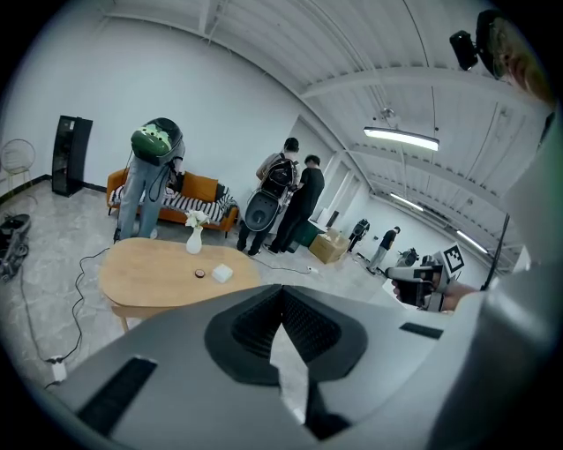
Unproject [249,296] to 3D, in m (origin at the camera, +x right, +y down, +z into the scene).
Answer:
(-0.023, 0.051, 0.087)

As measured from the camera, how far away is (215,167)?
1.906m

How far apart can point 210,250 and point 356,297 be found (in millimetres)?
2591

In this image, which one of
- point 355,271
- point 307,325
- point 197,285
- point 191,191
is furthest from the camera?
point 355,271

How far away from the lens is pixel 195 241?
2.571ft

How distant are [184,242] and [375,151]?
407.4 centimetres

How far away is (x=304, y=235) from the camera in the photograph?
3068 mm

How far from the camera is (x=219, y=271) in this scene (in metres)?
0.744

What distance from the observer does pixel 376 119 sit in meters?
1.667

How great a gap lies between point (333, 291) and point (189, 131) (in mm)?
3310

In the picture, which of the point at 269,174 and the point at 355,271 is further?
the point at 355,271

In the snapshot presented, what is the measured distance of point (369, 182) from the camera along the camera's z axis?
15.357 feet

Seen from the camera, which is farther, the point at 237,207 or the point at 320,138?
the point at 320,138

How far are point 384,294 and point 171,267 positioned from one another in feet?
9.413

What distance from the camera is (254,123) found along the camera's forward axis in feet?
6.099

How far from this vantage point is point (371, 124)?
6.202 ft

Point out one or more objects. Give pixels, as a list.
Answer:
- table [150,278]

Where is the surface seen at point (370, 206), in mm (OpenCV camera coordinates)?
(4051, -858, 5436)
